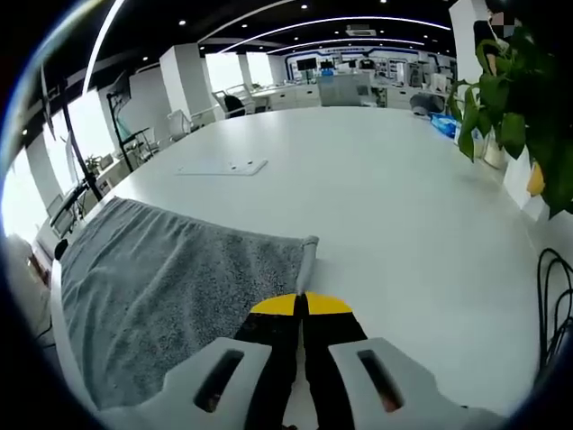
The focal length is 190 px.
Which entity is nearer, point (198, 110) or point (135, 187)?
point (135, 187)

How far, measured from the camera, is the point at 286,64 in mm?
5187

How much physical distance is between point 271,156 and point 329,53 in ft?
21.593

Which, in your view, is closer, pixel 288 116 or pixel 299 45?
pixel 288 116

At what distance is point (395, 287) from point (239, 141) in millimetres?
521

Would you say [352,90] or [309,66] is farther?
[309,66]

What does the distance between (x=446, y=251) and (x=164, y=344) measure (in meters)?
0.278

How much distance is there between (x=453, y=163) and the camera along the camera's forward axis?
241mm

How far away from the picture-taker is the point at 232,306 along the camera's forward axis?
0.466 feet

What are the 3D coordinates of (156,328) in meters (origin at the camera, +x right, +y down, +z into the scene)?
(-0.128, 0.111, 0.127)

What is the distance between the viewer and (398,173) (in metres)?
0.245

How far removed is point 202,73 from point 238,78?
1.793 meters

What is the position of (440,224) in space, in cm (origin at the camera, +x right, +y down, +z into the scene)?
(16.9, 1.2, 16.0)

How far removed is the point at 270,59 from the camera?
5013 millimetres

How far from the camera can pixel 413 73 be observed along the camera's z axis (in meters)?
1.804

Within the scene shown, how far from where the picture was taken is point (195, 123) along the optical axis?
3.339 m

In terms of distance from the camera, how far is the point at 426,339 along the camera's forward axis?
0.087 meters

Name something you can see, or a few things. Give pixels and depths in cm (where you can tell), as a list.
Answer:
- flat white panel (222, 166): 38.1 cm
- table (386, 196): 21.3 cm
- green plant (525, 89)
- towel (169, 288): 16.4 cm
